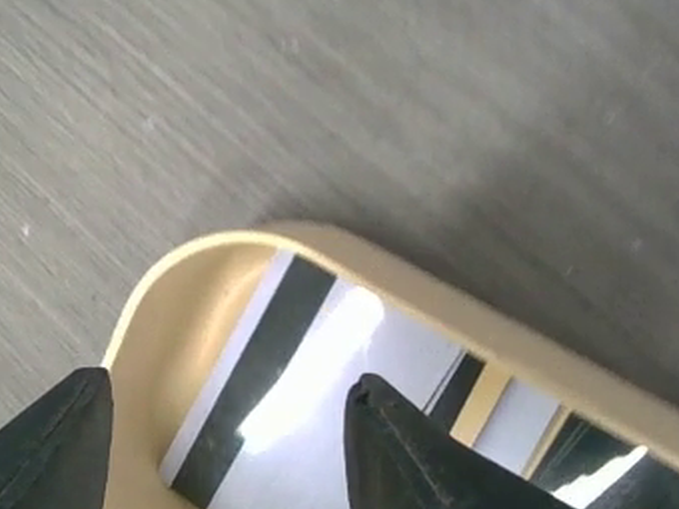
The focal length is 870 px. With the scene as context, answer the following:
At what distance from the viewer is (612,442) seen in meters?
0.212

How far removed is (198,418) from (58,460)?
0.457ft

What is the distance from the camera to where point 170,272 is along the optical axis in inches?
8.38

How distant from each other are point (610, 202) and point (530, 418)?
5.5cm

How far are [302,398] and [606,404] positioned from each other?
0.258ft

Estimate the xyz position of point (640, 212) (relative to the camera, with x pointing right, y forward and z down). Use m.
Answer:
(0.070, 0.214, -0.010)

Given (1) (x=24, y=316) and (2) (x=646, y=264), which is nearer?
(2) (x=646, y=264)

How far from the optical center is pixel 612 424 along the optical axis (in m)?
0.181

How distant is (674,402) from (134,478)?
142 millimetres

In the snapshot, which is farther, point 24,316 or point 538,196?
point 24,316

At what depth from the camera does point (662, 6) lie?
0.207m

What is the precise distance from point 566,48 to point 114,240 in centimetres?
13.6

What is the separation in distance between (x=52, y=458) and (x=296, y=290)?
0.131m

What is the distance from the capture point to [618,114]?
21.3 centimetres

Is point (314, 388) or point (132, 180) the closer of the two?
point (314, 388)

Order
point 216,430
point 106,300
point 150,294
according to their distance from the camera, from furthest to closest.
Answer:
point 106,300 > point 216,430 > point 150,294

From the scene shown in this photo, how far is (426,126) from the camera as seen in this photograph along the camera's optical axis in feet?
0.741

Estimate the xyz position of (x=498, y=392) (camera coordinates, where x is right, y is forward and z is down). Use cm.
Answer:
(3.8, 21.8, 3.4)

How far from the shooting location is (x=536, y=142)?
0.219m

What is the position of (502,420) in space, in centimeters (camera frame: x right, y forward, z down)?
(4.0, 21.8, 4.1)

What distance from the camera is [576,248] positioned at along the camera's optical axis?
219mm

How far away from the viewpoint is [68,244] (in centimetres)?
26.1

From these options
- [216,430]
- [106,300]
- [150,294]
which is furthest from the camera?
[106,300]
